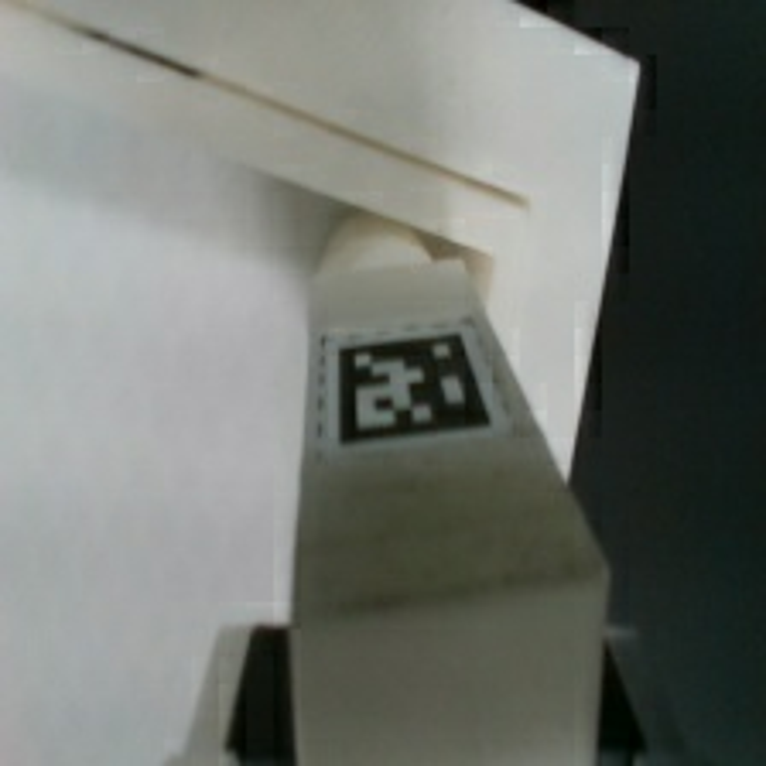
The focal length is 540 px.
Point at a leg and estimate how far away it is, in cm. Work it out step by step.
Location: (429, 514)
Endpoints: (301, 488), (578, 507)
Apparent size = √((578 − 301)² + (507 − 488)²) = 278 px
True size ≈ 3.1 cm
Depth = focal length × true size ÷ apparent size = 540 × 3.1 ÷ 278 = 6.0 cm
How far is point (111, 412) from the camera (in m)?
0.13
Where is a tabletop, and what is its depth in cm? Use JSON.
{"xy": [138, 412], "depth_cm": 13.5}
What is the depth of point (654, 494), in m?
0.17
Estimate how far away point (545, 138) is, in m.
0.11
